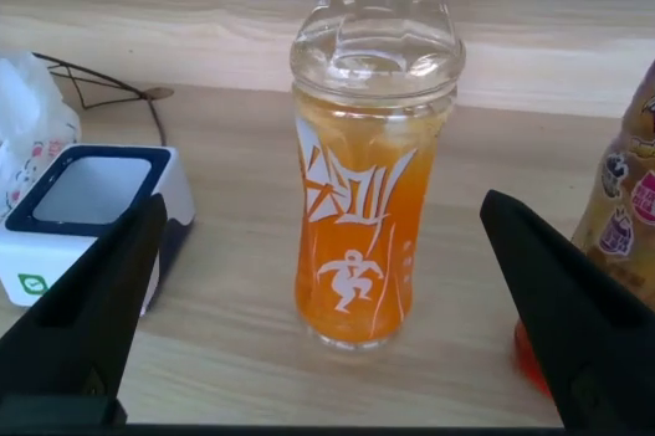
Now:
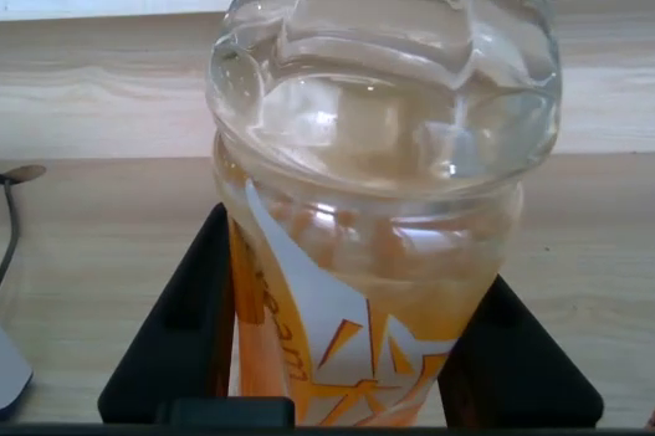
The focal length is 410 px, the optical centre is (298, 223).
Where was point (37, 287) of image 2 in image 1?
[185, 169]
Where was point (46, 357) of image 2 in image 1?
[199, 208]
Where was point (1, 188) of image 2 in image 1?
[145, 102]
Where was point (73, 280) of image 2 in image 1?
[209, 167]
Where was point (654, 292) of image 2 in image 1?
hidden
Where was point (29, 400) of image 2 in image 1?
[195, 228]
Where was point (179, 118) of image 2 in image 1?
[282, 57]
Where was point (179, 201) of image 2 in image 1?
[279, 123]
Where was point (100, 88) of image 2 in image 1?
[223, 28]
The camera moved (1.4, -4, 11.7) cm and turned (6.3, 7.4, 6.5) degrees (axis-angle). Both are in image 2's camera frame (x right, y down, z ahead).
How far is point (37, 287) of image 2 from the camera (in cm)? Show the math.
Same point in image 1: (185, 169)
Lens distortion: small
With the camera's turn undone = (185, 169) rotated by (-6.3, -7.4, -6.5) degrees = (124, 230)
Disparity in x = 124 - 37 = 87 px
Pixels from centre = 124 - 298 = -174 px
Depth = (focal length * move right - pixels from centre * move ahead) / disparity = (410 * 1.4 - (-174) * 11.7) / 87 = (574 - (-2035.8)) / 87 = 2609.8 / 87 = 30.0 cm
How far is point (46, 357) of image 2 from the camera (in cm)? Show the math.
Same point in image 1: (199, 208)
Lens distortion: small
With the camera's turn undone = (199, 208) rotated by (-6.3, -7.4, -6.5) degrees = (142, 268)
Disparity in x = 142 - 46 = 96 px
Pixels from centre = 142 - 298 = -156 px
Depth = (focal length * move right - pixels from centre * move ahead) / disparity = (410 * 1.4 - (-156) * 11.7) / 96 = (574 - (-1825.2)) / 96 = 2399.2 / 96 = 25.0 cm
